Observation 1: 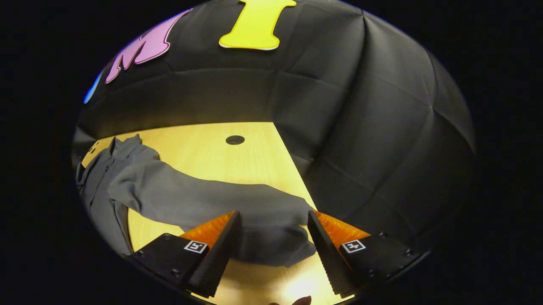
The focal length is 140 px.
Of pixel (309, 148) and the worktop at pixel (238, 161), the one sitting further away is pixel (309, 148).
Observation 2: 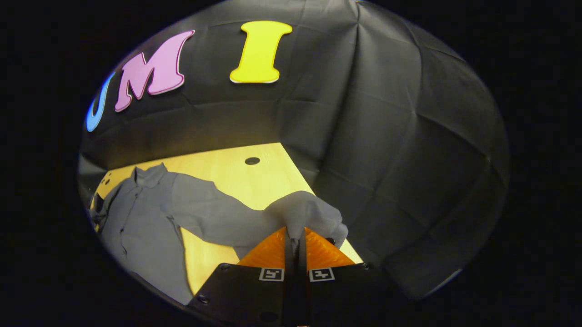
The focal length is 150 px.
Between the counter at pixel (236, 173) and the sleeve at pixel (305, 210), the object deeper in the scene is the counter.
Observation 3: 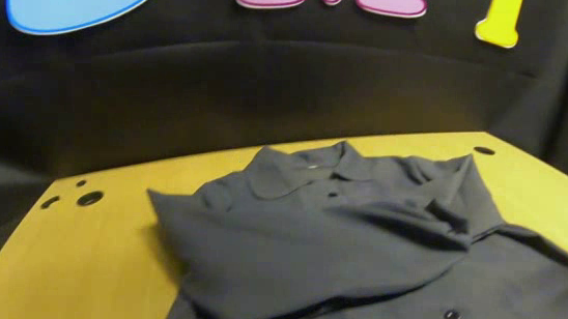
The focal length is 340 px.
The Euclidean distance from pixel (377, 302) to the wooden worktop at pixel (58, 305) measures 32.4 centimeters.
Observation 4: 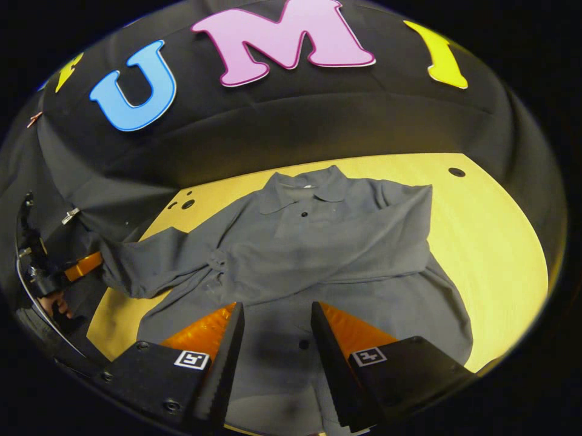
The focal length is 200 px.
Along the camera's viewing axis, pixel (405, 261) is 22.6 centimeters out.
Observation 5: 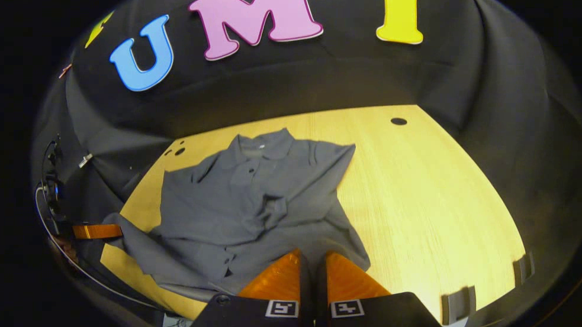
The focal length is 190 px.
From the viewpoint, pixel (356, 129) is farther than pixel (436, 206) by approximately 25.8 centimeters.
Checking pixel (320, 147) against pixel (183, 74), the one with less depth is pixel (320, 147).
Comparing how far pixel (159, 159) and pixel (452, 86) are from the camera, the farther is pixel (159, 159).
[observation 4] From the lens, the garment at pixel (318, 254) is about 29.2 centimeters away.
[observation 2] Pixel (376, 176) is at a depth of 45.4 centimeters.
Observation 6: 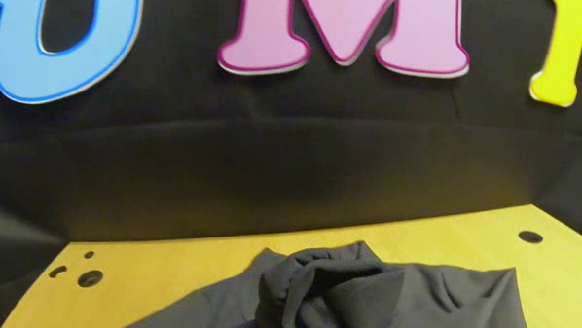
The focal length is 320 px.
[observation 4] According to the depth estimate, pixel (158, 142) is 44.8 centimeters from the camera.
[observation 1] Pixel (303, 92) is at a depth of 38.4 centimeters.
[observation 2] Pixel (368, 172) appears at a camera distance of 47.6 centimeters.
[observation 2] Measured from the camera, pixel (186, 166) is 40.9 centimeters away.
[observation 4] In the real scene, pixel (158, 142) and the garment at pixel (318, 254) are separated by 57.0 centimeters, point to point.
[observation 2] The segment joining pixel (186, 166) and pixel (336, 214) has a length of 49.1 centimeters.
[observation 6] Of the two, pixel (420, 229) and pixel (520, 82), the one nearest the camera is pixel (520, 82).
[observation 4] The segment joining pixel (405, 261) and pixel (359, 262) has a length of 6.8 centimeters.
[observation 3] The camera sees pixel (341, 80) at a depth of 61.1 centimeters.
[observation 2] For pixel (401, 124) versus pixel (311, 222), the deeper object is pixel (401, 124).
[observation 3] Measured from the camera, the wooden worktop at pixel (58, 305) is 25.9 centimeters away.
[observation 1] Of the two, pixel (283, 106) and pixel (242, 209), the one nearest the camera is pixel (242, 209).
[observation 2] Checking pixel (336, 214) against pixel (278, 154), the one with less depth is pixel (336, 214).
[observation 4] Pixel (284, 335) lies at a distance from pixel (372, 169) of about 46.8 centimeters.
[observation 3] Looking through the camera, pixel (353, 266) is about 25.3 centimeters away.
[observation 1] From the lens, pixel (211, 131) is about 35.8 centimeters away.
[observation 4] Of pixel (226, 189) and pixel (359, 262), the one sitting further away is pixel (226, 189).
